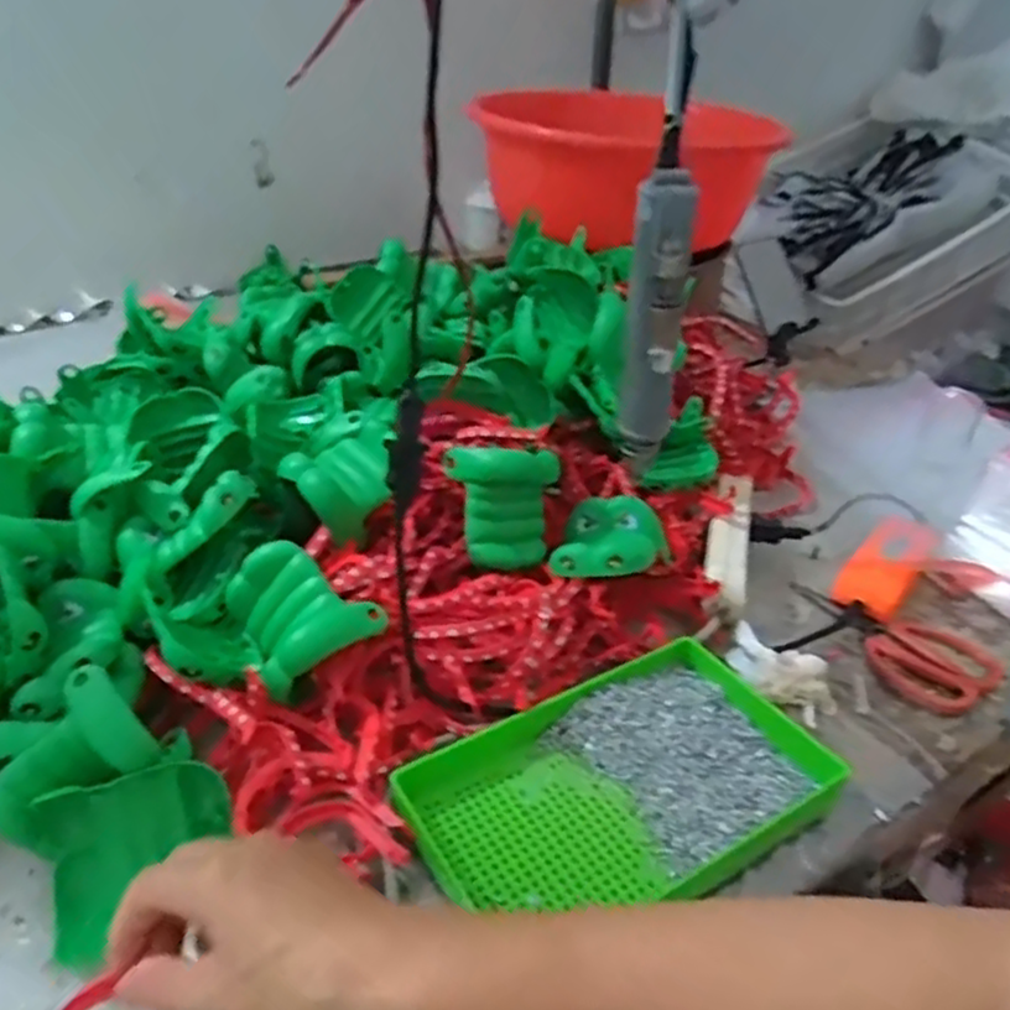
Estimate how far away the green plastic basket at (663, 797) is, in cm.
53.7
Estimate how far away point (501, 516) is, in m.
0.667
